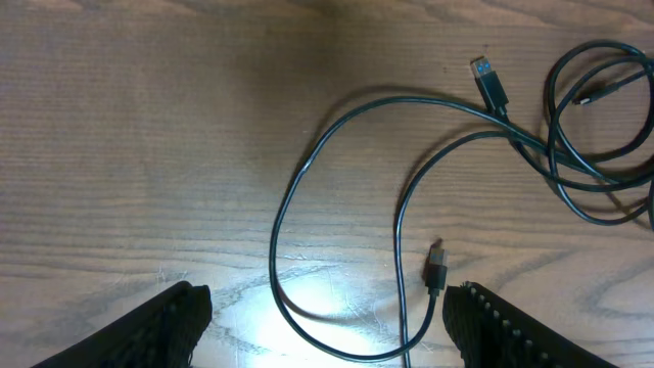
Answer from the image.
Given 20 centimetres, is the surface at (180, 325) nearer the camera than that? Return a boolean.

true

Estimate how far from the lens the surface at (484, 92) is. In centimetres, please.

25.4 centimetres

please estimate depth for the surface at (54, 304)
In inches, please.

8.8 inches

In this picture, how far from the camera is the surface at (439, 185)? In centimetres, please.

25.5 centimetres

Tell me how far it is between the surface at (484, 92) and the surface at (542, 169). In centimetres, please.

7.2 centimetres

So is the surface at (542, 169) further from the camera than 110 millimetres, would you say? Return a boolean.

true

